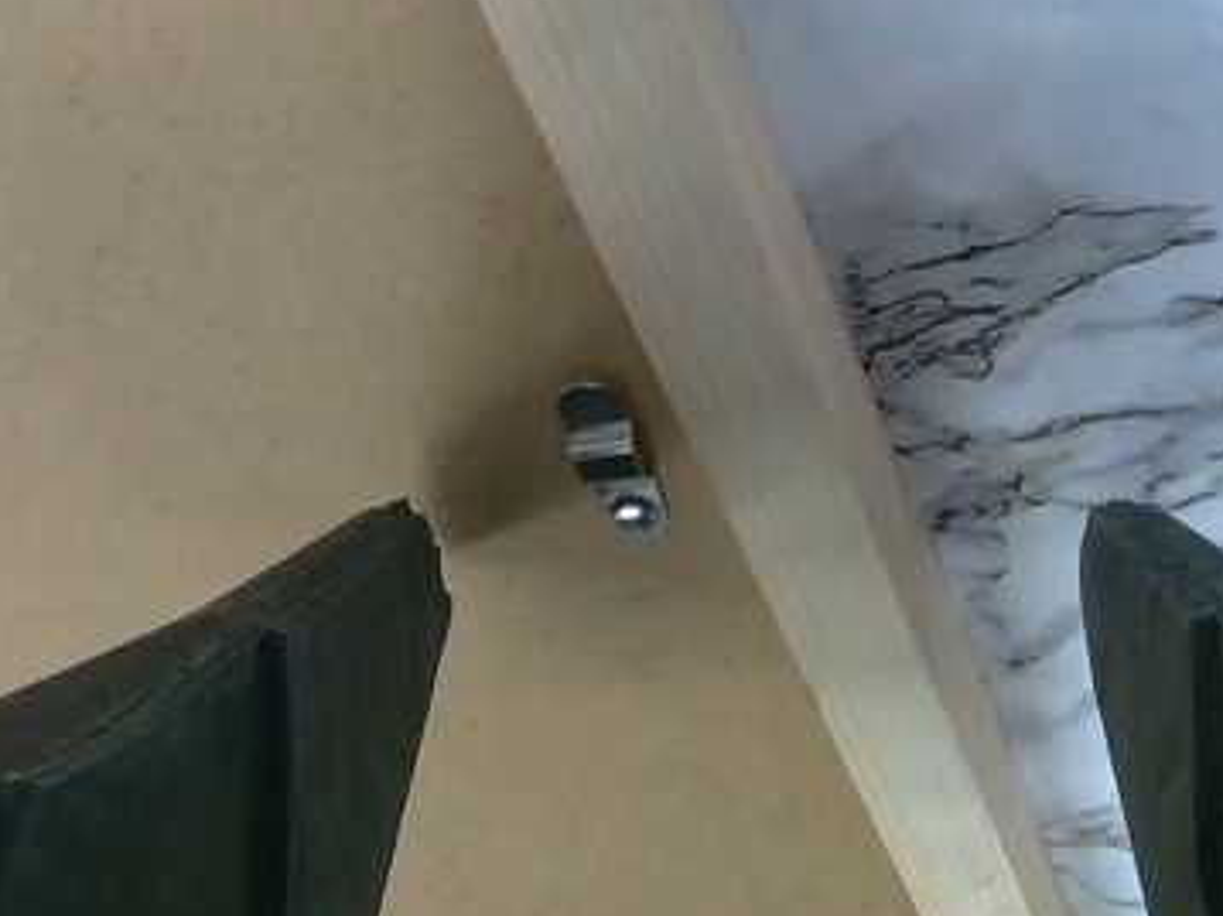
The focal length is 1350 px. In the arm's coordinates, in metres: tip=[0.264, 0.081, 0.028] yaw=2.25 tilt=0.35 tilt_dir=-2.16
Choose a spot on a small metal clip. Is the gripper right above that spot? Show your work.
Small metal clip: at (606, 449)
Going straight down, the gripper lands at: (760, 539)
Gap right in the image ≈ -0.017 m
Gap up in the image ≈ 0.009 m
Image right, in the arm's axes = (cos(yaw), sin(yaw)) = (cos(2.25), sin(2.25)) = (-0.628, 0.778)
Image up, in the arm's axes = (-sin(yaw), cos(yaw)) = (-0.778, -0.628)
Move = gap right · image right + gap up · image up = -0.017 · (-0.628, 0.778) + 0.009 · (-0.778, -0.628) = (0.004, -0.019) m
Goal = tip + move = (0.264, 0.081) + (0.004, -0.019) = (0.268, 0.062) m
Length of the move = √(0.004² + (-0.019)²) = 0.019 m
Lined up (within 0.02 m)? 0.019 < 0.02, so yes
